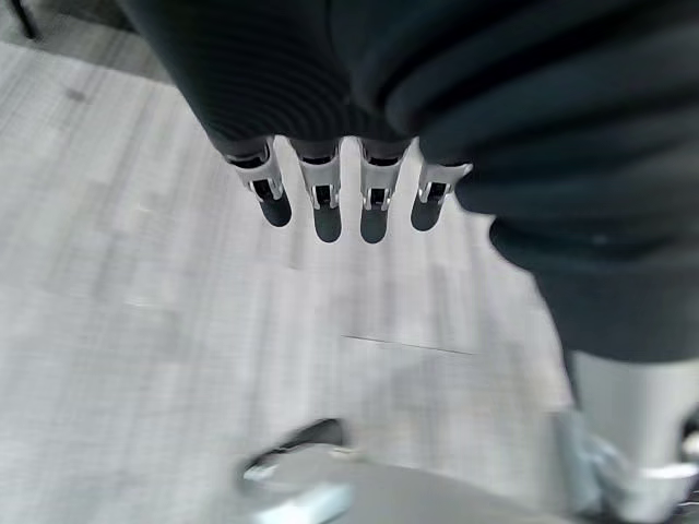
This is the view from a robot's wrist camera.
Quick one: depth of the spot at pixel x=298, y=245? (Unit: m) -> 0.696 m
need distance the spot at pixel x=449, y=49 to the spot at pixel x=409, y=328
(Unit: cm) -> 64.4 cm
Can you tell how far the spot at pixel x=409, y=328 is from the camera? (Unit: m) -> 0.677 m
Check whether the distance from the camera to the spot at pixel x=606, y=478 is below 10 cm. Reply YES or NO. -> NO
